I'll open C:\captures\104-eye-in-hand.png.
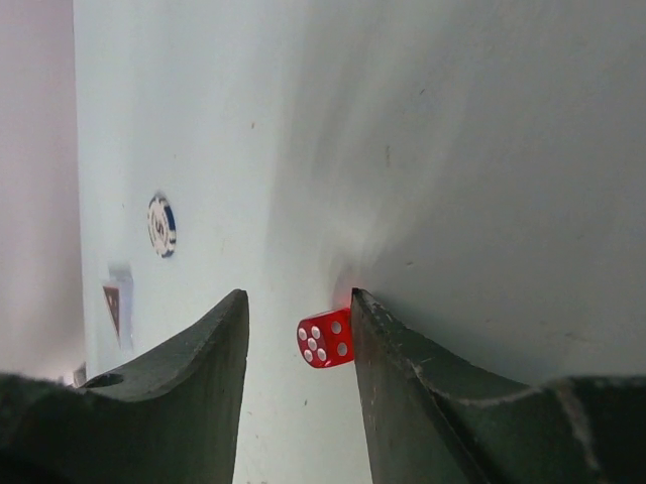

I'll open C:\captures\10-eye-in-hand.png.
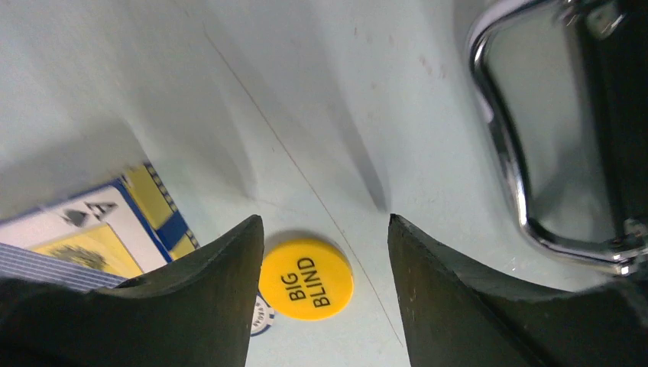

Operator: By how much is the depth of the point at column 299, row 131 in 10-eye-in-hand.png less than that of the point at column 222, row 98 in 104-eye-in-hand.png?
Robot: 5.9 centimeters.
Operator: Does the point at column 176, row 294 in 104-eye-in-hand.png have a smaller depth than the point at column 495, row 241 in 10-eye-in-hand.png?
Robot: No.
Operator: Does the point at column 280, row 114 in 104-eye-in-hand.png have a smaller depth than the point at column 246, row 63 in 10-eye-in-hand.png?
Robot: No.
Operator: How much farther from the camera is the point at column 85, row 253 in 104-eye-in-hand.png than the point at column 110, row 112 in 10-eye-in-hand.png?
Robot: 32.2 centimeters.
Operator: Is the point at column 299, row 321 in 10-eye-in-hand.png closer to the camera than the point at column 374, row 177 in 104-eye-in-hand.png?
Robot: No.
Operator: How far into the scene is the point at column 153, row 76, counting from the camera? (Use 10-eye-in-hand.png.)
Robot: 13.6 centimeters.
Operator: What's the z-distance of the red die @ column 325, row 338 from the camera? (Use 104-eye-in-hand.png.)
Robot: 14.8 centimeters.
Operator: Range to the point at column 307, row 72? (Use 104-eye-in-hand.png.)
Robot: 15.5 centimeters.
